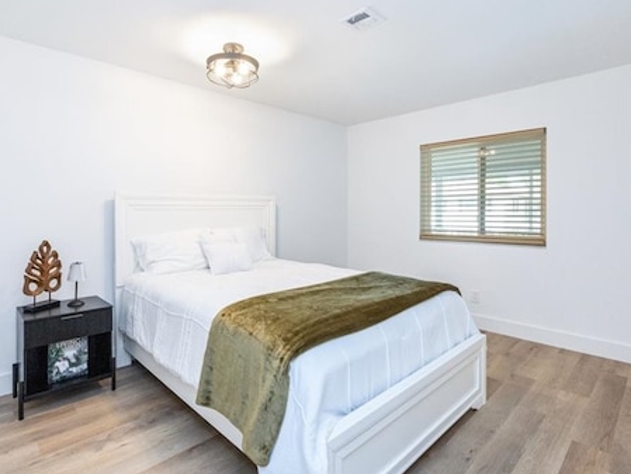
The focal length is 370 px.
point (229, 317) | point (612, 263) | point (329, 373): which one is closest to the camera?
point (329, 373)

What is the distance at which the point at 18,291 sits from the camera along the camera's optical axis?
2.39 metres

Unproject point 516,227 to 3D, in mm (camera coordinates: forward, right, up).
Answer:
(3778, 1902, 98)

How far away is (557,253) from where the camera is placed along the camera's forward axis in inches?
140

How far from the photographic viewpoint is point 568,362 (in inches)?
127

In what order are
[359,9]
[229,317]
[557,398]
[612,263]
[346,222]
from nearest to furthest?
[229,317], [359,9], [557,398], [612,263], [346,222]

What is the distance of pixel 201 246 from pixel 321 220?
198 centimetres

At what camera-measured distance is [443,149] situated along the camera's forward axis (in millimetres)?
4214

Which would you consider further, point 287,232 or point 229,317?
point 287,232

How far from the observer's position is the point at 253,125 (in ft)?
12.7

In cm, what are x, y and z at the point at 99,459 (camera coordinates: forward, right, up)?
(180, -109, -111)

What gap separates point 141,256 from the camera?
9.34ft

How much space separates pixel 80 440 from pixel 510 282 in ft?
12.3

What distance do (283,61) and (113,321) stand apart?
231 cm

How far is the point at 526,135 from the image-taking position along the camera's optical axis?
3645mm

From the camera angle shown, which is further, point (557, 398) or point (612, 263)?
point (612, 263)

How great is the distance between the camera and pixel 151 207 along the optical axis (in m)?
2.98

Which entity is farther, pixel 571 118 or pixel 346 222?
pixel 346 222

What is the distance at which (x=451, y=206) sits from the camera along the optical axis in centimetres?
420

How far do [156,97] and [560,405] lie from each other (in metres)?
3.69

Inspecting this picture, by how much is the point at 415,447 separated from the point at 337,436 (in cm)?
68

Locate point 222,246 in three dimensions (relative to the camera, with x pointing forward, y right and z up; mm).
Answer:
(2969, -763, -78)

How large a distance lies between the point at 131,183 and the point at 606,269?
3989 millimetres
